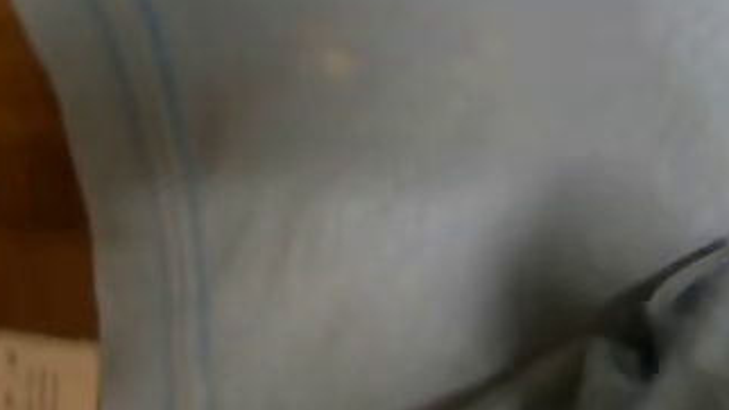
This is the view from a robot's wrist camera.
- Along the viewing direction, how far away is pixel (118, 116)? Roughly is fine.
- 14 centimetres.
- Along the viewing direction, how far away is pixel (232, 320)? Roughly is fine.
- 15 centimetres.
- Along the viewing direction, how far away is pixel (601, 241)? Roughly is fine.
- 15 centimetres.
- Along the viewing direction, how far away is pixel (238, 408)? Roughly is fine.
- 15 centimetres.
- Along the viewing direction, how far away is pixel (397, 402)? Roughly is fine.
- 15 centimetres.
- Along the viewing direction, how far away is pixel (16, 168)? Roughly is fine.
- 14 centimetres.
